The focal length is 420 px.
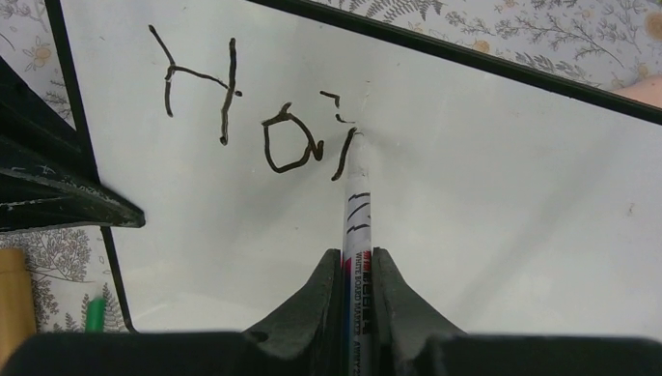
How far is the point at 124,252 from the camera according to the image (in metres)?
0.272

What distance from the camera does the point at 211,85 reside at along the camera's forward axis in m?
0.190

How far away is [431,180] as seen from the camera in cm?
21.3

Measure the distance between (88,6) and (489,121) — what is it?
175 millimetres

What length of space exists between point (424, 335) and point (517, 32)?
1.589 feet

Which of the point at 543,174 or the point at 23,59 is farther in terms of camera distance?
the point at 23,59

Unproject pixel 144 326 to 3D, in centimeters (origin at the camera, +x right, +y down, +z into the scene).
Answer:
(-14.0, 10.4, 31.7)

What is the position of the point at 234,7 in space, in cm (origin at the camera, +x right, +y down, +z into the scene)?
(-3.7, -7.0, 16.7)

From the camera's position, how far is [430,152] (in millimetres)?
202

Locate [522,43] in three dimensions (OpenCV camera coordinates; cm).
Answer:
(21.7, -16.2, 46.3)

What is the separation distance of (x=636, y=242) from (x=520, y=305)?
79 mm

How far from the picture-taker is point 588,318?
0.864ft

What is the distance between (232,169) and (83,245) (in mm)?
244

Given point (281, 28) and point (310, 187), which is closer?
point (281, 28)

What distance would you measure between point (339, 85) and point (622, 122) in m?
0.131

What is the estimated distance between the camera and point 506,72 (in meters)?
0.176

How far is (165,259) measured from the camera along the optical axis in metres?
0.270

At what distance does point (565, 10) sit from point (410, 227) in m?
0.407

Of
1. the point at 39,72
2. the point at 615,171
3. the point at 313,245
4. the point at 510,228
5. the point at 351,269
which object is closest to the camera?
the point at 351,269

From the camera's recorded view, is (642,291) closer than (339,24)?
No

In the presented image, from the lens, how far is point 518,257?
24.0cm

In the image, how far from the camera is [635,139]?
187 mm

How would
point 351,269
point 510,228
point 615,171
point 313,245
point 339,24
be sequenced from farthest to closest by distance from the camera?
1. point 313,245
2. point 510,228
3. point 615,171
4. point 339,24
5. point 351,269
